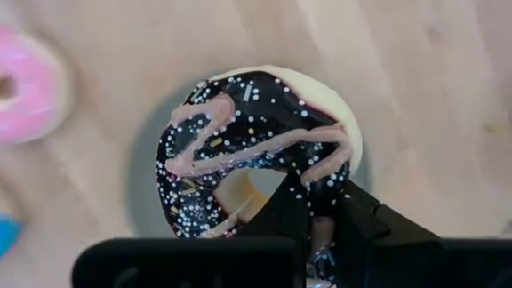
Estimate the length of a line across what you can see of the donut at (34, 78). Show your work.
Real size ≈ 7.5 cm
Edge pixels: (35, 39), (35, 139)
Size in the image = 139 − 39 = 100 px
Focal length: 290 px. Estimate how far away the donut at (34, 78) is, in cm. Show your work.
Distance from the camera = focal length × real size / size in the image = 290 × 7.5 / 100 = 21.8 cm
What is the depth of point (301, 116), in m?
0.096
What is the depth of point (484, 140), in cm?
27.3
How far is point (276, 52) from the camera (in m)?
0.236
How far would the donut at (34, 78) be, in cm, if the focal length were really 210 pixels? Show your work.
Distance from the camera = focal length × real size / size in the image = 210 × 7.5 / 100 = 15.8 cm
